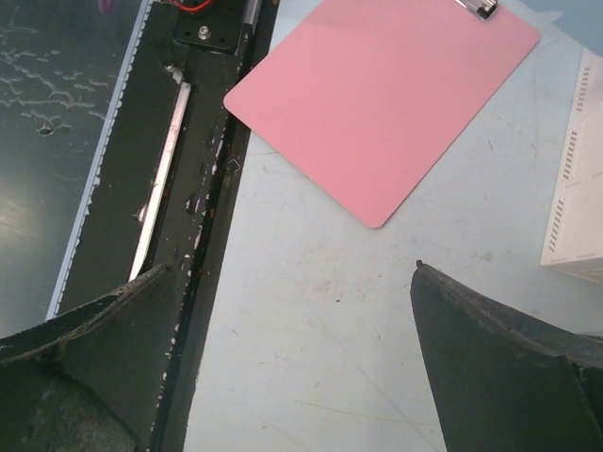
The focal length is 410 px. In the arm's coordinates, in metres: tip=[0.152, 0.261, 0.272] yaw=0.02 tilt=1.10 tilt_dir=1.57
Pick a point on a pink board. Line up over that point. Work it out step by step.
Pink board: pixel (366, 93)
Where the gripper would land: (287, 297)
Error right in the image ≈ 0.085 m
Error up in the image ≈ 0.222 m
Image right, in the arm's axes = (cos(yaw), sin(yaw)) = (cos(0.02), sin(0.02)) = (1.000, 0.020)
Image up, in the arm's axes = (-sin(yaw), cos(yaw)) = (-0.020, 1.000)
Move = error right × image right + error up × image up = 0.085 × (1.000, 0.020) + 0.222 × (-0.020, 1.000) = (0.081, 0.224) m
New position = tip + move = (0.152, 0.261) + (0.081, 0.224) = (0.233, 0.485) m
Distance to move = √(0.081² + 0.224²) = 0.238 m
Lined up before the move (within 0.02 m)? 0.238 ≥ 0.02, so no
